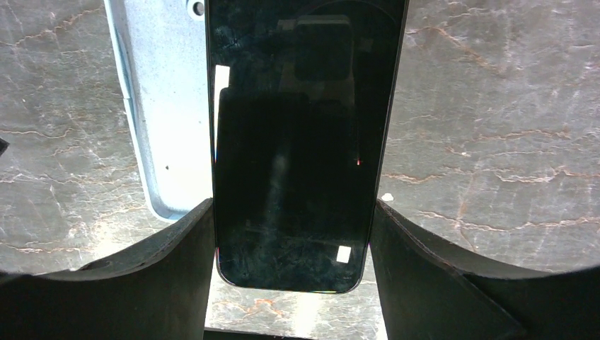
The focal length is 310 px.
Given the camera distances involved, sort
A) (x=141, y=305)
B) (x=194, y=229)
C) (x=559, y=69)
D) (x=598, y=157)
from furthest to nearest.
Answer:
(x=598, y=157)
(x=559, y=69)
(x=194, y=229)
(x=141, y=305)

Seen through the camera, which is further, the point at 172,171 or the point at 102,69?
the point at 172,171

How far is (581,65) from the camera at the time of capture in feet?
0.553

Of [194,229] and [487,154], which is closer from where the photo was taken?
[194,229]

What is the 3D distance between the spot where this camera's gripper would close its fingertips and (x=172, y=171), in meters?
0.095

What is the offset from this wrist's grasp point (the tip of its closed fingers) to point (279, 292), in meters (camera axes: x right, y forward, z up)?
(-0.013, 0.094, -0.080)

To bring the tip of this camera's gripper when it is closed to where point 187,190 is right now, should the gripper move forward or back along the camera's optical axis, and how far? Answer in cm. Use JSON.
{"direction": "forward", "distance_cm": 5.4}

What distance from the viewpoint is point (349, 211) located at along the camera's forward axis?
0.434ft

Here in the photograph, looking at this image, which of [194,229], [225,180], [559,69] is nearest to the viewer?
[194,229]

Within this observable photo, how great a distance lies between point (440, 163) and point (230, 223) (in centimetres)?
13.7

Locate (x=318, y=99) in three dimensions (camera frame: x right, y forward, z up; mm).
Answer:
(7, 117, 27)

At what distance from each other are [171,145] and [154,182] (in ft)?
0.101

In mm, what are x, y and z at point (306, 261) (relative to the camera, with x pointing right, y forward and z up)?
(3, 141, -42)

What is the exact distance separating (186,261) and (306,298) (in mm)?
170

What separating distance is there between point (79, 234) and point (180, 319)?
175mm

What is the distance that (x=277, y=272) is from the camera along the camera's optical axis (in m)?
0.144

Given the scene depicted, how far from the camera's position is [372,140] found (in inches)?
4.85

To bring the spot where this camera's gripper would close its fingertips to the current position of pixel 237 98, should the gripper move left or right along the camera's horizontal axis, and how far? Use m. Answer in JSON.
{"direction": "left", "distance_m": 0.022}

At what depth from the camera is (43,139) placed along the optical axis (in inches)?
7.42

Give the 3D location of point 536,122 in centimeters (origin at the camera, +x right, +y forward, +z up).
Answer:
(14.4, 18.2, 2.9)

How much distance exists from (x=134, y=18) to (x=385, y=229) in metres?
0.164

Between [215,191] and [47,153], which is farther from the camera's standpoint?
[47,153]

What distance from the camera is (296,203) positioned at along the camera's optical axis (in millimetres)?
132

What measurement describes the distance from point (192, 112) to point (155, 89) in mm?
24

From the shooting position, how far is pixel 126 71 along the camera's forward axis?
0.559 ft

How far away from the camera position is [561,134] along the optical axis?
0.610 ft

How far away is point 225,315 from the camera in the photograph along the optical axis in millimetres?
256
